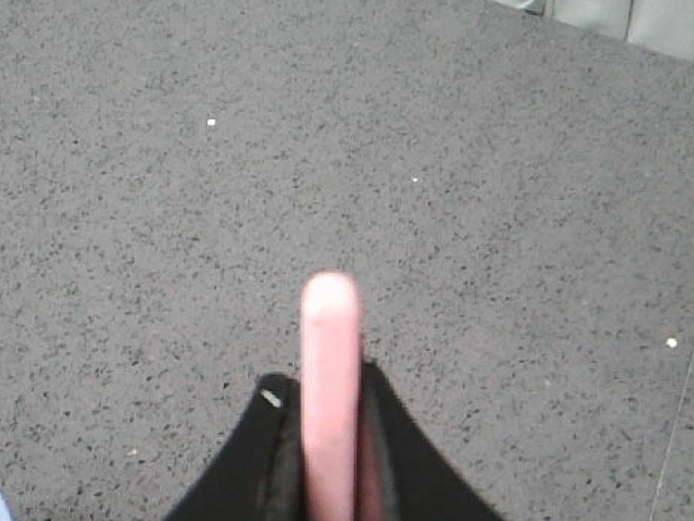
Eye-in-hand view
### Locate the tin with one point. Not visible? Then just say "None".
None

